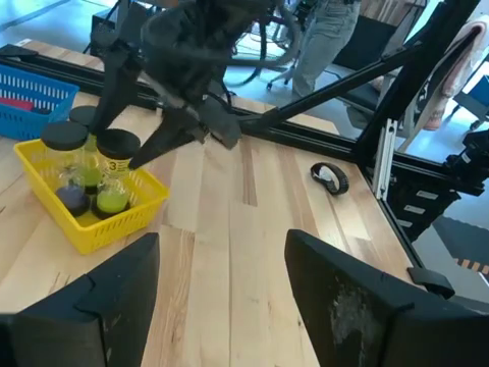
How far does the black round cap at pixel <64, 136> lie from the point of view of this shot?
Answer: ~325mm
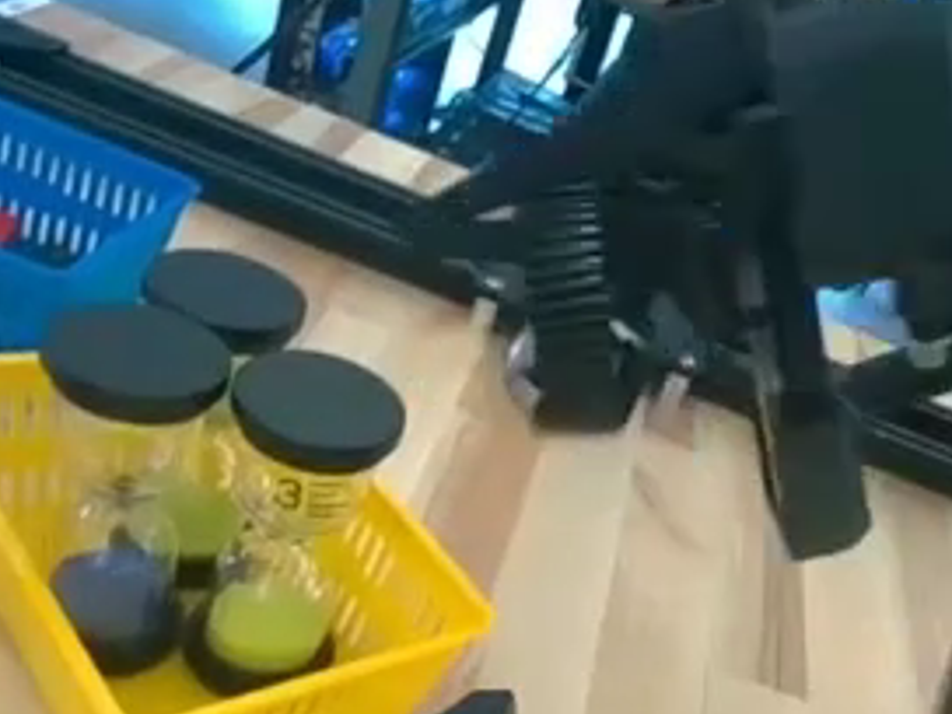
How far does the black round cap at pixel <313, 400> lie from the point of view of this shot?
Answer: ~305mm
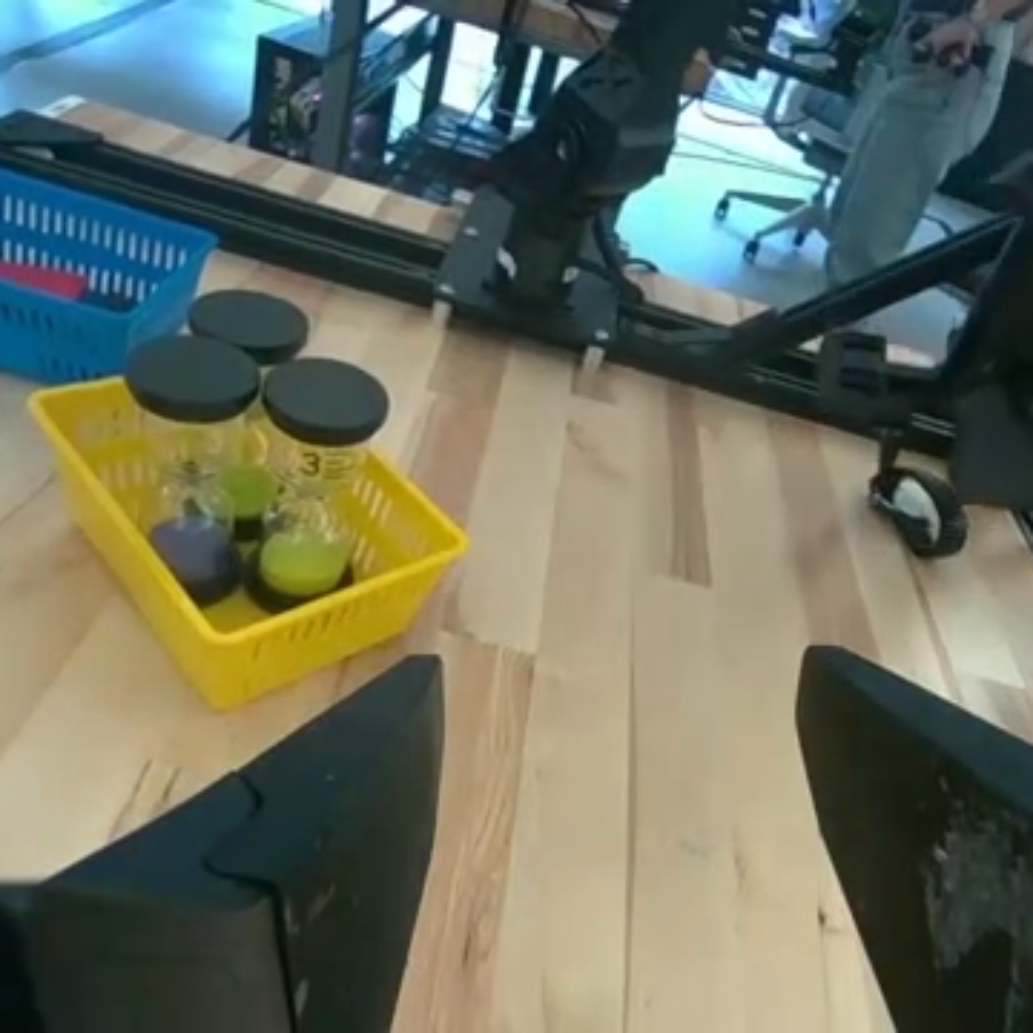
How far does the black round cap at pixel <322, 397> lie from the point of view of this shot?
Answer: ~342mm
